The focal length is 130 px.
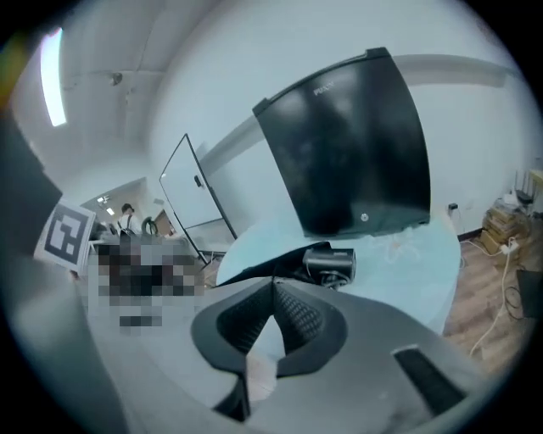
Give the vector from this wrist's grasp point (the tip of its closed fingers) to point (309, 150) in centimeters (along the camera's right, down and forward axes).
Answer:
(10.2, -21.8, 19.3)

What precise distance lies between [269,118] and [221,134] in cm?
88.0

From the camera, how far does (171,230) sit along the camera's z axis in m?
2.387

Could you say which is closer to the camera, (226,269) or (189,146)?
(226,269)

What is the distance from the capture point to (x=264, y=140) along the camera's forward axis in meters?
0.965

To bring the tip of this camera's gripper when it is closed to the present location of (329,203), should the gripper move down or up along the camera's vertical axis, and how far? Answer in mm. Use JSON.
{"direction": "up", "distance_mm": 86}

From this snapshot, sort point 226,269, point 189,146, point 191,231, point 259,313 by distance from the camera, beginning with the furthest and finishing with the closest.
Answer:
point 191,231 → point 189,146 → point 226,269 → point 259,313

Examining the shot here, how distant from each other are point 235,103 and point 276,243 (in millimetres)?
1046

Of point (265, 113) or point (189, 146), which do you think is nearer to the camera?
point (265, 113)

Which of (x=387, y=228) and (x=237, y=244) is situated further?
(x=237, y=244)

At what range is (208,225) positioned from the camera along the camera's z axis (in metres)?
1.928

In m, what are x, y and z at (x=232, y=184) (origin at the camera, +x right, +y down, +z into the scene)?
(-0.425, -0.331, 1.332)

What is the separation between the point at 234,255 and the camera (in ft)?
1.949

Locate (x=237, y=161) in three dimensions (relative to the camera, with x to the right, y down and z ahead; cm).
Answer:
(-34.3, -52.5, 117.8)

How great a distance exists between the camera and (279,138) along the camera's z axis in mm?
321

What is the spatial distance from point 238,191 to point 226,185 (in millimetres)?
189

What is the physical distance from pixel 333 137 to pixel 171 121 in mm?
1957

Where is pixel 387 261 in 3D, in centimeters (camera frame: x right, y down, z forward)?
(26.8, 10.9, 22.7)

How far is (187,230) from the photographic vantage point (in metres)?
1.915

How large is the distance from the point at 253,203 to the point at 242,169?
0.362 meters

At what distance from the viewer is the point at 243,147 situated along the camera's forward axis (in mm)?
1078

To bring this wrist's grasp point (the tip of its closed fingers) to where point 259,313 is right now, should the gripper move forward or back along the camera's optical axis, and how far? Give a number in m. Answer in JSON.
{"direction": "back", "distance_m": 0.024}

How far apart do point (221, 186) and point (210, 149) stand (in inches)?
18.15

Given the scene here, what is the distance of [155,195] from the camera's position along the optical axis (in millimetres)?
2153

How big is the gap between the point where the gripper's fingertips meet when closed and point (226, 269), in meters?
0.475

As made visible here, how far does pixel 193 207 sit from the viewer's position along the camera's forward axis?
136.6cm

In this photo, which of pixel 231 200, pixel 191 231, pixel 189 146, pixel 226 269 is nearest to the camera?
pixel 226 269
